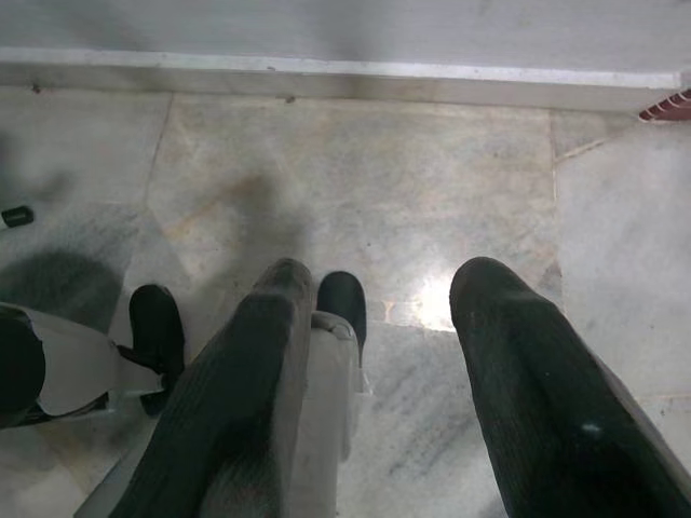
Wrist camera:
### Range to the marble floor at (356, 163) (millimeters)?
It's roughly 641 mm from the lens.

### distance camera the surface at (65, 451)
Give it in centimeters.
Around 63.6 cm.

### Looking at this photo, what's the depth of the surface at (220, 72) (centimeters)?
That's 58.1 cm.

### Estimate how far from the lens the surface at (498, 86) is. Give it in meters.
0.571 m or so.

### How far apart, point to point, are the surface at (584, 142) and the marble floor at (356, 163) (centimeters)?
Approximately 33.0 cm.

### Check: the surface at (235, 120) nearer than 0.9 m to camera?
Yes

